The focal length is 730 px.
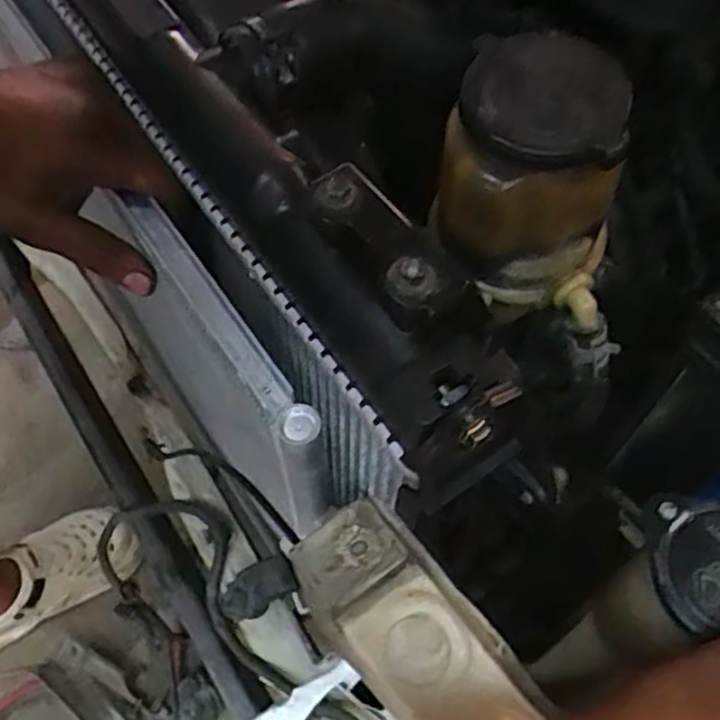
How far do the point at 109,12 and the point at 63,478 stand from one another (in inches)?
37.72

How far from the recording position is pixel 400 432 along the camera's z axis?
0.29m

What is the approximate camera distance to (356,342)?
1.015 ft

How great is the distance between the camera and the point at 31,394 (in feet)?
4.09

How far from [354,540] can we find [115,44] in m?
0.29

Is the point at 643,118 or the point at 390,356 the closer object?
the point at 390,356

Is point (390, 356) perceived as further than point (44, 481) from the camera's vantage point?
No

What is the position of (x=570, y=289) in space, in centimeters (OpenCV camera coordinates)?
(9.8, -3.3, 33.7)

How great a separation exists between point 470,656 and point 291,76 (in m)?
0.28

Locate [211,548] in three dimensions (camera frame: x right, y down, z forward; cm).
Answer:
(-13.2, 16.8, 64.5)

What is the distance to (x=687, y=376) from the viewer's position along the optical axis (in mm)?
345

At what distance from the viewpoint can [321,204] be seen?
0.988 feet

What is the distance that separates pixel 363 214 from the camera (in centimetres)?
29.7

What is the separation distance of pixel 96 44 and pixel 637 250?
19.24 inches

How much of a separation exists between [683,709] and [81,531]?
100.9cm

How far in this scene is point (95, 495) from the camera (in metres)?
1.18

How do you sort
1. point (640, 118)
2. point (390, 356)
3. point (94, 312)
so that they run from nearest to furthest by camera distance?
point (390, 356), point (640, 118), point (94, 312)

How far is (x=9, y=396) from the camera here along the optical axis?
1.25 m

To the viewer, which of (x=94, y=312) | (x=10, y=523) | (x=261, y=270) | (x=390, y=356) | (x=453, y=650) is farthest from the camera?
(x=10, y=523)

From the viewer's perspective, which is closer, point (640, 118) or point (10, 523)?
point (640, 118)

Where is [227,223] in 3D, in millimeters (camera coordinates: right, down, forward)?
(-65, -67, 355)

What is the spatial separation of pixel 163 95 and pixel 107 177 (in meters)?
0.06

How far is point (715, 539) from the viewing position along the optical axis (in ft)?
0.86
